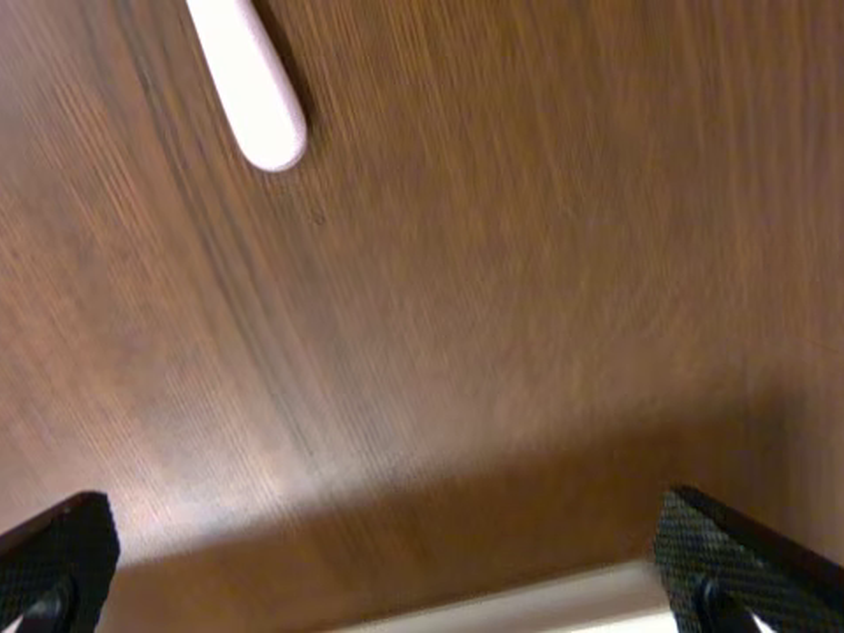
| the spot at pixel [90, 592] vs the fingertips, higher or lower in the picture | lower |
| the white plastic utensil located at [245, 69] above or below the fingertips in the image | above |
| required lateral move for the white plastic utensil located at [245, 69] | left |
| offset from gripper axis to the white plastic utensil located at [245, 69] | left by 4.3 centimetres, up by 6.4 centimetres |
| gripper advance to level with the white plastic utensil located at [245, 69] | 11.6 centimetres |
